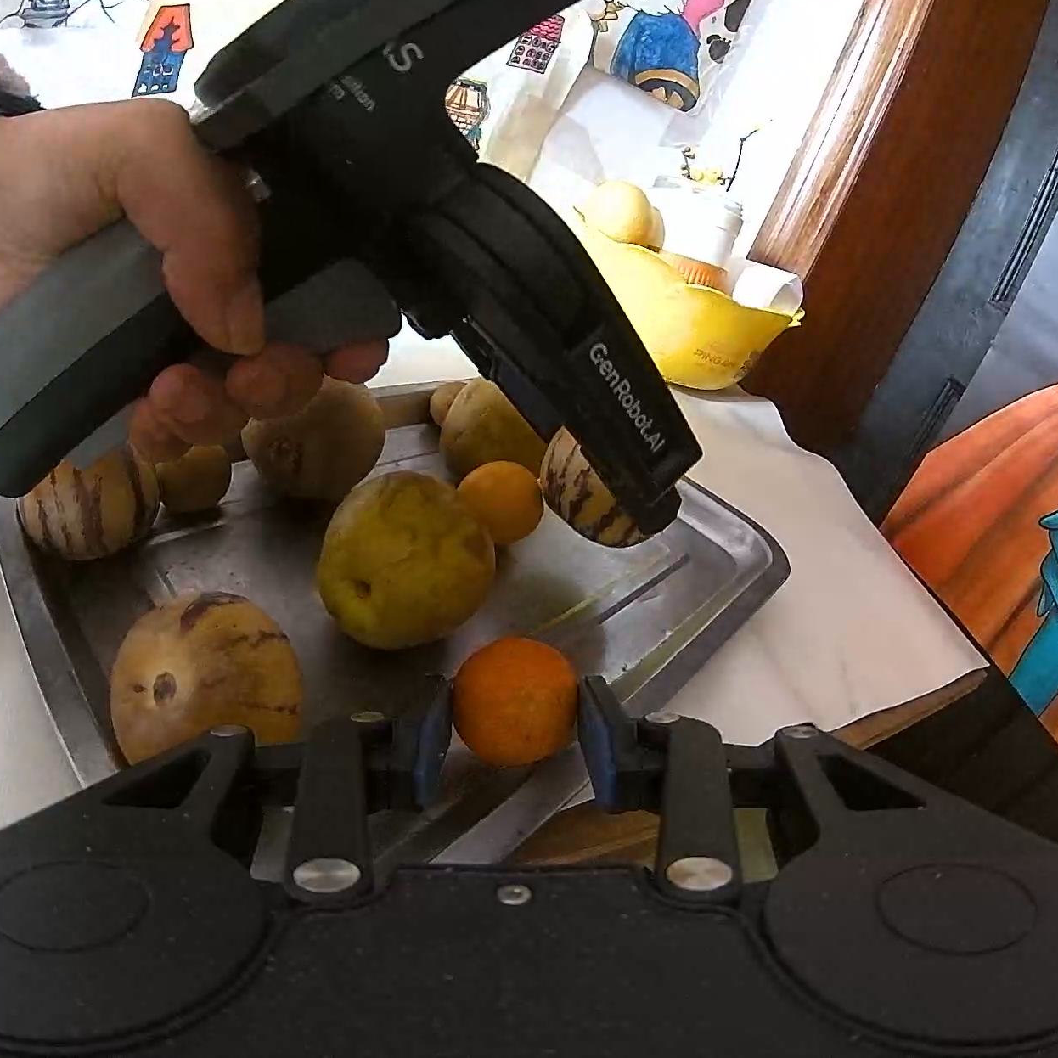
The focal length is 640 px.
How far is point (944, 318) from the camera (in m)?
0.577
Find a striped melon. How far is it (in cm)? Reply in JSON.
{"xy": [575, 492], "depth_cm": 22.7}
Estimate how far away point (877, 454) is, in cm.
68.1
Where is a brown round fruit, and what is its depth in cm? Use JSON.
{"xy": [202, 661], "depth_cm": 11.4}
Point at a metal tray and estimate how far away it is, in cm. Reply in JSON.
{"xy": [641, 615], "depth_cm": 26.0}
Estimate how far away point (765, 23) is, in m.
0.443
